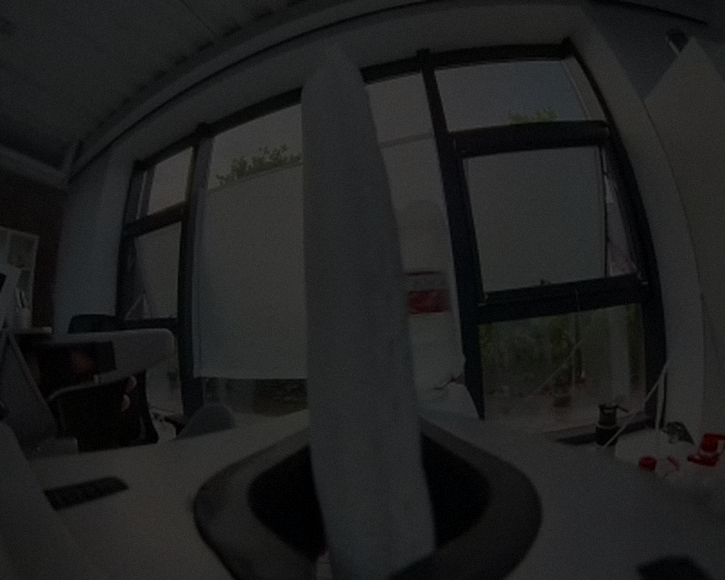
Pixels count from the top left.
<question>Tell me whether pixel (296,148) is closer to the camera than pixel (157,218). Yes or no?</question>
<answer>yes</answer>
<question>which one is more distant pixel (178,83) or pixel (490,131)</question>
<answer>Pixel (178,83) is the more distant one.</answer>
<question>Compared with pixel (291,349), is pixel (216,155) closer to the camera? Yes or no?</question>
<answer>no</answer>
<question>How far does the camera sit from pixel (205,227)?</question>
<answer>Its depth is about 5.5ft.</answer>
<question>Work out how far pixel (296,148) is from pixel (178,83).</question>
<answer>About 3.3ft, straight-line.</answer>
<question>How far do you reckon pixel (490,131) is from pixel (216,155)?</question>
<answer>About 6.0ft.</answer>
